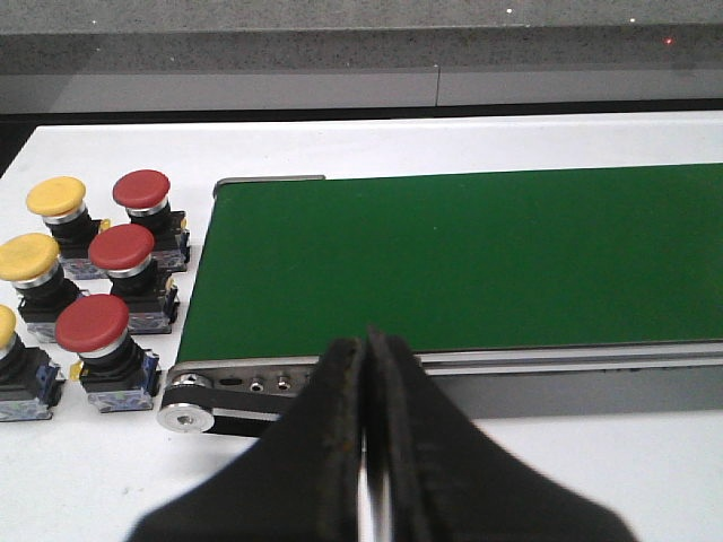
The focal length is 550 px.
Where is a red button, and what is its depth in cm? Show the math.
Location: (94, 322)
Opposite edges: (57, 323), (127, 323)
Apparent size = 127 − 57 = 70 px
True size ≈ 3.7 cm
Distance = focal length × true size / apparent size = 550 × 3.7 / 70 = 29.1 cm
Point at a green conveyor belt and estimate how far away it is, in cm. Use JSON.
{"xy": [568, 256], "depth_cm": 33.8}
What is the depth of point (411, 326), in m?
0.303
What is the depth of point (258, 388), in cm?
29.3
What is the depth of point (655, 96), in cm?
58.0
